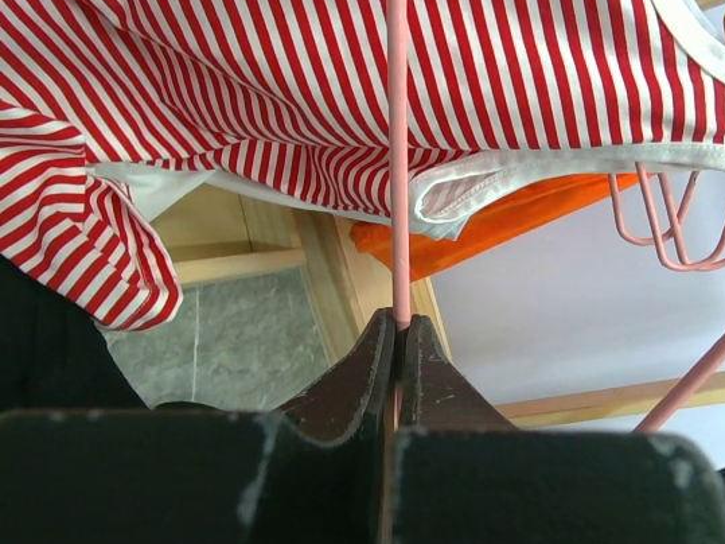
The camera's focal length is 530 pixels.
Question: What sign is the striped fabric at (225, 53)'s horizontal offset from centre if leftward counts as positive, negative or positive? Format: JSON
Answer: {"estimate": "positive"}

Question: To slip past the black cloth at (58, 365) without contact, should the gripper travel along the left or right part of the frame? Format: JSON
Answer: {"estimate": "right"}

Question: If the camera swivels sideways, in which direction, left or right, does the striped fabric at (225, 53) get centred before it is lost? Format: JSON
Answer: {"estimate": "left"}

